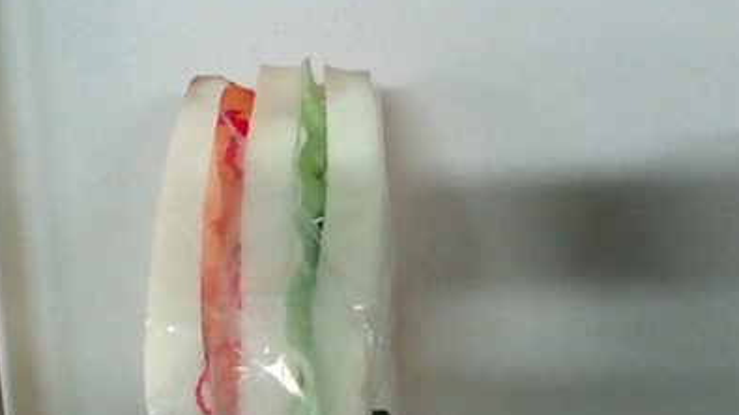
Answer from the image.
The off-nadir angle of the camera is 12 deg.
